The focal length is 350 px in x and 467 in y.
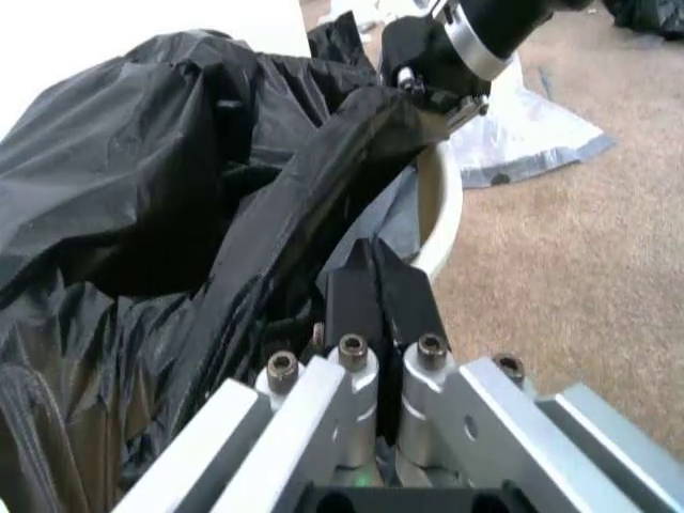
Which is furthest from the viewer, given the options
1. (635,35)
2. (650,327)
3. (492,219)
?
(635,35)

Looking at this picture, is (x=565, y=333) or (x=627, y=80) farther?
(x=627, y=80)

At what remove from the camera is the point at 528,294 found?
0.479m

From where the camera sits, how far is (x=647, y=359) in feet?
1.284

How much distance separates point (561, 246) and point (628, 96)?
32.4 centimetres

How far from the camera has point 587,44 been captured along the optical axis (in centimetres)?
76.5

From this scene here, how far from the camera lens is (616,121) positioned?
608 mm

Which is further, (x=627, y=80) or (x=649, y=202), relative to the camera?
(x=627, y=80)

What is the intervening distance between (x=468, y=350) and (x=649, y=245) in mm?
267

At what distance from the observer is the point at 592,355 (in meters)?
0.411

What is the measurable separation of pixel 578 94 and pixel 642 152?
17.1 cm

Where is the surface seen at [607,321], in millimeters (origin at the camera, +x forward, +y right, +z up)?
(427, 333, -56)

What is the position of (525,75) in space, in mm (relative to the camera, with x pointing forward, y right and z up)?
(768, 414, 311)

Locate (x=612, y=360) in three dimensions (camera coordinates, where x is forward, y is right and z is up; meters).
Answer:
(0.402, 0.319, -0.088)

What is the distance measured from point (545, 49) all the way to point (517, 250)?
0.503m

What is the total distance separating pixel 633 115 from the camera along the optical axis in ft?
1.978

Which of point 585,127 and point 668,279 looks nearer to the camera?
point 668,279

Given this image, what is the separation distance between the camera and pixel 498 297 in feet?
1.611

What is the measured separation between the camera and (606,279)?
45.6cm

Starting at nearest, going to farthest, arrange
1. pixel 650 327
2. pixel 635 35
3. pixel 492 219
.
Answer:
pixel 650 327, pixel 492 219, pixel 635 35

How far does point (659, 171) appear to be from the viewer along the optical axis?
52.2 centimetres

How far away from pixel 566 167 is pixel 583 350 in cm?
27.6

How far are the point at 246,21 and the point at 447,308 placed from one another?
1.408 ft
